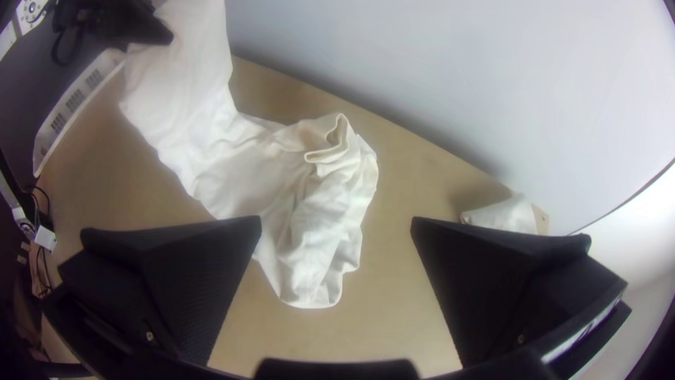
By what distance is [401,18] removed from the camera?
1.240 ft

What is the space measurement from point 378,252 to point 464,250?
27.0 centimetres

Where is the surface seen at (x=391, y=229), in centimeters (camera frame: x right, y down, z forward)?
(7.7, 9.8, 33.6)

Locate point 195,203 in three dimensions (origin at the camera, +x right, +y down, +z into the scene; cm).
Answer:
(-22.2, 6.5, 32.7)

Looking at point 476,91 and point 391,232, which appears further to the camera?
point 476,91

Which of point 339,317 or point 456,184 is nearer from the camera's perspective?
point 339,317

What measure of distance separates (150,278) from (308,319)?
286 millimetres

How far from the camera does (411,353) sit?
0.790ft

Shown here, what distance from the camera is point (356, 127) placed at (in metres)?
0.424

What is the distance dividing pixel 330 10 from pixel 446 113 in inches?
13.13

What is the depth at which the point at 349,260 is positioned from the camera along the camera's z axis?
287mm

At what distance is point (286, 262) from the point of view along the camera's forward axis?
237 millimetres

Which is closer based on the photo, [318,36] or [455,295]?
[455,295]

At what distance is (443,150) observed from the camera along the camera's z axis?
16.33 inches

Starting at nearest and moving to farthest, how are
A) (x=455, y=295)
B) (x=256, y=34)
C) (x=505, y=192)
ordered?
(x=455, y=295)
(x=505, y=192)
(x=256, y=34)

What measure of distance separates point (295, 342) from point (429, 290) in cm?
19.6

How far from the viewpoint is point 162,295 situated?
0.040m

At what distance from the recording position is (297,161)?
321 mm

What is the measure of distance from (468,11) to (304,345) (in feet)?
1.814

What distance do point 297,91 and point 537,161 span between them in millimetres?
564

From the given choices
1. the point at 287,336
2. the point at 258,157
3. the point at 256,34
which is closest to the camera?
the point at 287,336

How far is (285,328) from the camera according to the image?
25.3 cm

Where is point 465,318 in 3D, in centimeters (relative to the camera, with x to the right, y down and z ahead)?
(4.3, 5.2, 6.0)
